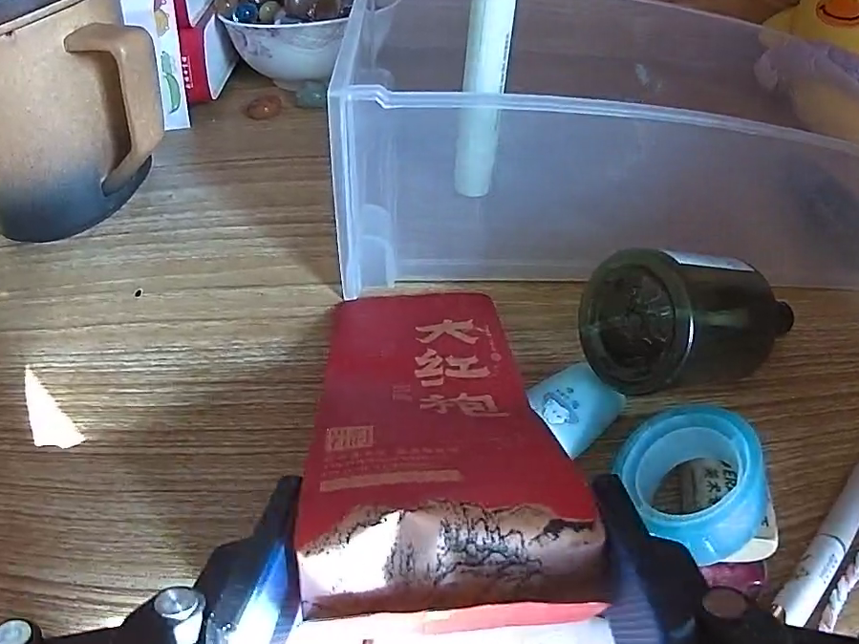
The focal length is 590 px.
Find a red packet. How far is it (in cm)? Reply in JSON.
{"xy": [443, 497], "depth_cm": 10.4}
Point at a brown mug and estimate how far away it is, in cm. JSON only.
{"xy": [51, 82], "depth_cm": 16.9}
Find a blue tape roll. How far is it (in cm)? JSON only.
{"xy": [693, 432], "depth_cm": 14.3}
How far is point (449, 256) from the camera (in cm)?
20.2
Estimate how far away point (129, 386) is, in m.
0.173
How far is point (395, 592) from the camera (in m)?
0.095
